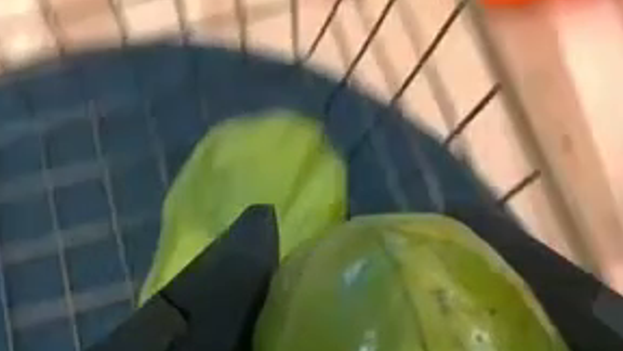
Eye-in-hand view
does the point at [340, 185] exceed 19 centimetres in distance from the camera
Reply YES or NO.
YES.
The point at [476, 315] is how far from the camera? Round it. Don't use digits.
Seven centimetres.
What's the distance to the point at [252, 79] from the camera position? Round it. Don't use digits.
Thirty-four centimetres.
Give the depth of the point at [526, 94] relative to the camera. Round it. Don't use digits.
Thirty-five centimetres.
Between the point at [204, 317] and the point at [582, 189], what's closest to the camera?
The point at [204, 317].
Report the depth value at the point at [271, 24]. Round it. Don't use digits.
Thirty-five centimetres.
